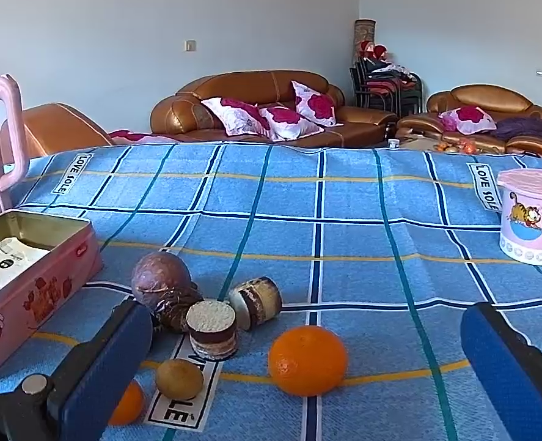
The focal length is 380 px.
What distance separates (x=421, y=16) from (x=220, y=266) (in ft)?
14.393

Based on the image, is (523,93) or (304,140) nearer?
(304,140)

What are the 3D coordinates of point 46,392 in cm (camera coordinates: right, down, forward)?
(-4.9, 3.8, 6.5)

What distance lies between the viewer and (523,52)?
3001mm

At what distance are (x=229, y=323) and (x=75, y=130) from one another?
1252 millimetres

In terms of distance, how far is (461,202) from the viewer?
433 millimetres

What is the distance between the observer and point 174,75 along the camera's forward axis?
267.0cm

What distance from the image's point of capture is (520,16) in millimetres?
2876

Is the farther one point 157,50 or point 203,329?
point 157,50

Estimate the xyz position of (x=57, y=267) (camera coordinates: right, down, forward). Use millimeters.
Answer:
(-185, 43, 285)

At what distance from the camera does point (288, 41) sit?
3.409m

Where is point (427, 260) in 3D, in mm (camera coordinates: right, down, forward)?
(151, 40, 341)

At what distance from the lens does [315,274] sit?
0.335 m

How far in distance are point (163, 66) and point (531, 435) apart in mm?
2923

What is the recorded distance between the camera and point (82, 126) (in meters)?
1.233

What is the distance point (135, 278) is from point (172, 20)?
2792mm

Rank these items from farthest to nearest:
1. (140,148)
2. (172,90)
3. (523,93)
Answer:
(523,93) → (172,90) → (140,148)

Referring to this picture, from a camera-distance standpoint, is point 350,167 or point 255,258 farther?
point 350,167

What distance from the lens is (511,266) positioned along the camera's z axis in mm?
323

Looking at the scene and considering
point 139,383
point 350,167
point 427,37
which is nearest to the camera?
point 139,383

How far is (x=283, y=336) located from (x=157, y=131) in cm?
255.6

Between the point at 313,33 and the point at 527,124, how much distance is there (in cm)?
236.9

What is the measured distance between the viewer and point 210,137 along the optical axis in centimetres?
228.0
